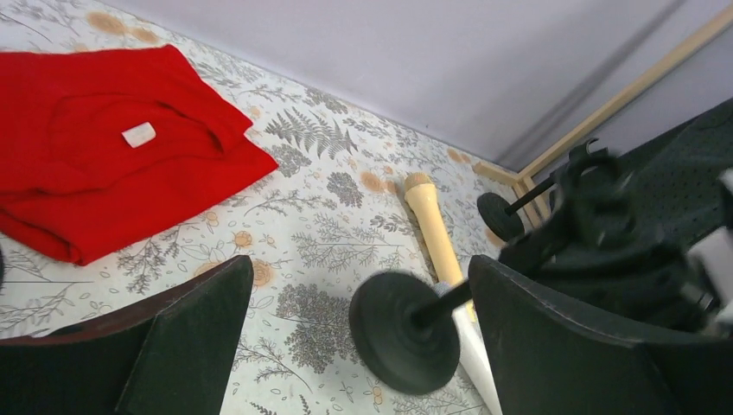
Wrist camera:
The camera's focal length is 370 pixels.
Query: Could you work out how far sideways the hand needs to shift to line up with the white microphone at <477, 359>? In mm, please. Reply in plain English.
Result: Taken left-right from the claw, the white microphone at <477, 359> is located 127 mm to the right.
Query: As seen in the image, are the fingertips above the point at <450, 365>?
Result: Yes.
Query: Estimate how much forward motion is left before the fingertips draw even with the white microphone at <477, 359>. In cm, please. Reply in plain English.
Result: Along where the gripper points, the separation between its tips and the white microphone at <477, 359> is 6.1 cm.
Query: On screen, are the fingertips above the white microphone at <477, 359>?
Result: Yes.
